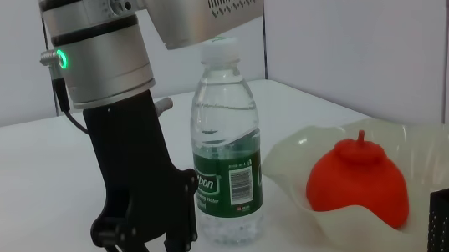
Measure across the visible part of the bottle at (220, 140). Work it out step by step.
True size: about 5.7 cm
Edge pixels: (192, 143), (259, 138)
Size in pixels = sqrt((259 - 192)^2 + (143 - 138)^2) = 67 px
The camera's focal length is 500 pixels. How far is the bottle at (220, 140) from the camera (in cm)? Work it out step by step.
Distance = focal length * true size / size in pixels = 500 * 5.7 / 67 = 42.5 cm
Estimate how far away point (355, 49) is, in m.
0.748
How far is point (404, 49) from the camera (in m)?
0.667
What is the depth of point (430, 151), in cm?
51.2
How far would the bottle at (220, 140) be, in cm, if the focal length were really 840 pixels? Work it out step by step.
Distance = focal length * true size / size in pixels = 840 * 5.7 / 67 = 71.5 cm
